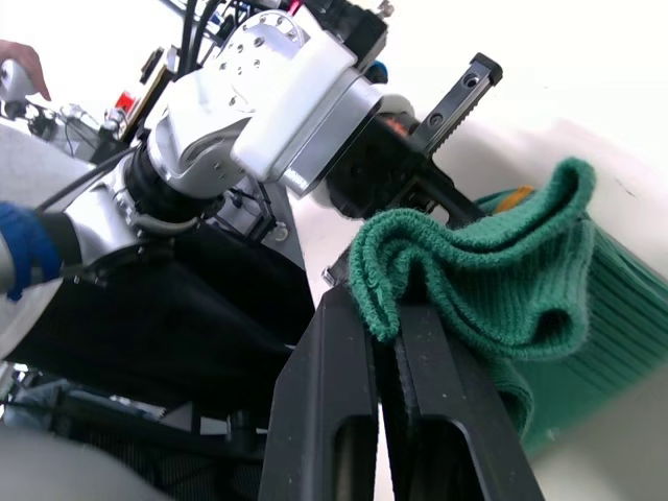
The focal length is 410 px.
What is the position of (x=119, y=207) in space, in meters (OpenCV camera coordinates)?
(-0.147, -0.028, 0.276)

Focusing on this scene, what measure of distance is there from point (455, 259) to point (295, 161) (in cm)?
8.2

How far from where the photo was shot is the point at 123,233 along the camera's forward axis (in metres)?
0.278

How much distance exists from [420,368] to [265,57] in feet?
0.502

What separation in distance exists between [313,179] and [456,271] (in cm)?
8.0

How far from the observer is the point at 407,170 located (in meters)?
0.155

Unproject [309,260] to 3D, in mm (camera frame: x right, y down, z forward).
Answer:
(-26, 12, 425)

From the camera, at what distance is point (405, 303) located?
0.072m

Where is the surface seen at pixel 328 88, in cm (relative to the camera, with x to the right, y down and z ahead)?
(-0.2, -5.2, 13.3)

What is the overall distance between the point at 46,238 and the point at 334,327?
0.266 m

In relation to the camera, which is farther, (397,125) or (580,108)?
(580,108)

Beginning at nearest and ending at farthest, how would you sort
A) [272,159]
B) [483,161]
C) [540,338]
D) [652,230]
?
[540,338] → [272,159] → [652,230] → [483,161]

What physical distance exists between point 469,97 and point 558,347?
109mm

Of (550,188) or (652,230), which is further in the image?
(652,230)

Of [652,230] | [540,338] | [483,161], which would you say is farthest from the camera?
[483,161]

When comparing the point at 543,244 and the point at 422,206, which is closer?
the point at 543,244

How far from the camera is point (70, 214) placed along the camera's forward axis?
27.6 cm

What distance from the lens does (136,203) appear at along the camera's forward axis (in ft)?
0.885

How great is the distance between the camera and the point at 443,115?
151 mm

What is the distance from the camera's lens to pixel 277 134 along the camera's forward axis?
0.134 meters

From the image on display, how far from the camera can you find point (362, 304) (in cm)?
7.1

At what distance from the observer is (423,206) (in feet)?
0.563

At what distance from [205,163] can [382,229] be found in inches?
6.64
